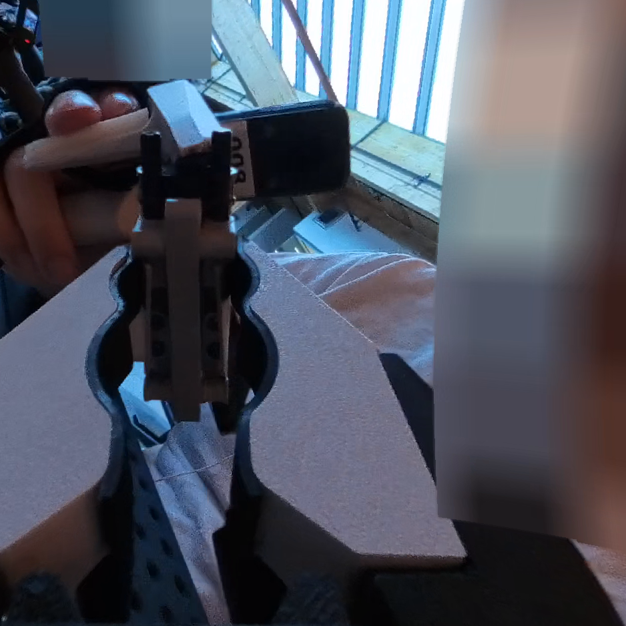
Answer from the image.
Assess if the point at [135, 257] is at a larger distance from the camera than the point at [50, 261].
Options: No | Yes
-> No
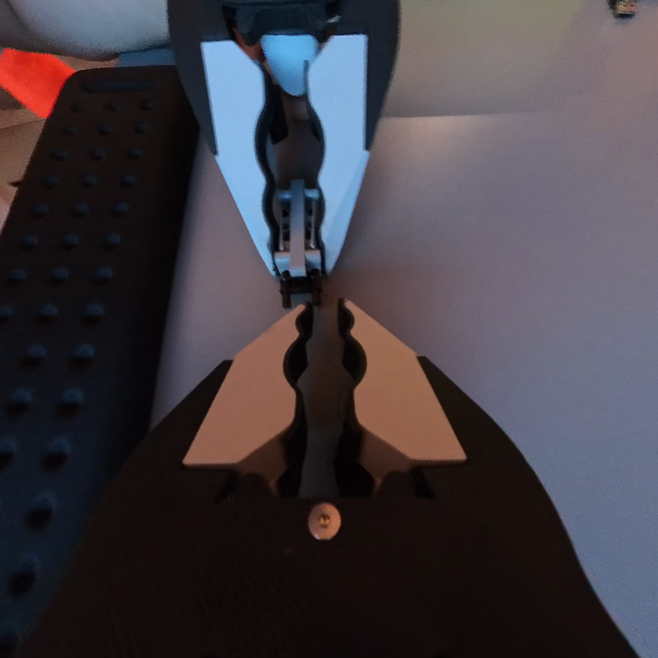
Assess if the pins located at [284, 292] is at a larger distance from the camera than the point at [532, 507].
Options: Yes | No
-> Yes
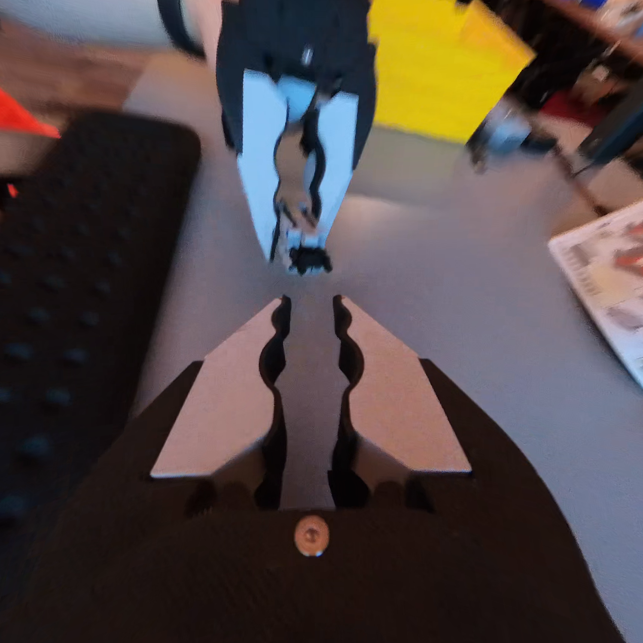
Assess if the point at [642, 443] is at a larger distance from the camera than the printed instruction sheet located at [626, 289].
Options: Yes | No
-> No
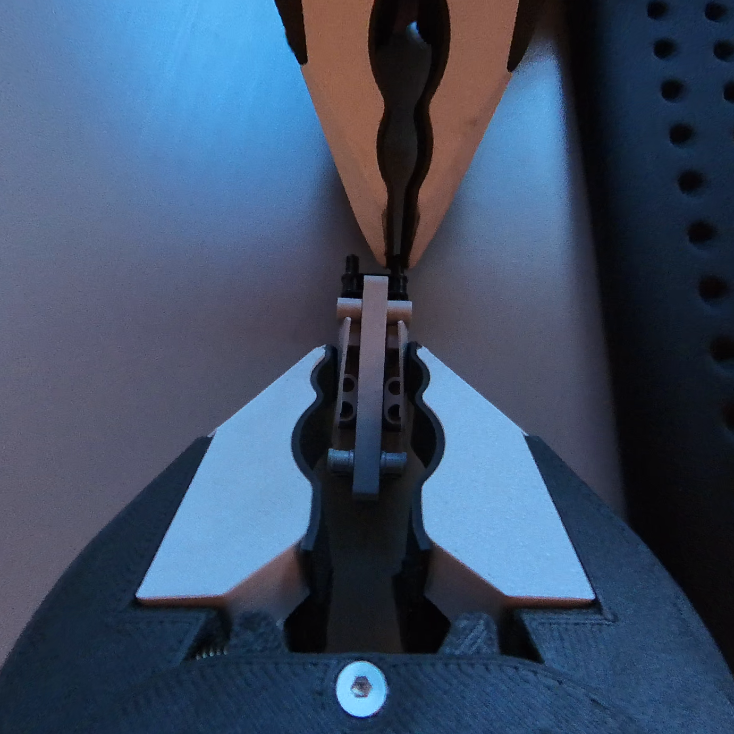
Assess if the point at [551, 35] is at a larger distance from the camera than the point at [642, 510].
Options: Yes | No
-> Yes
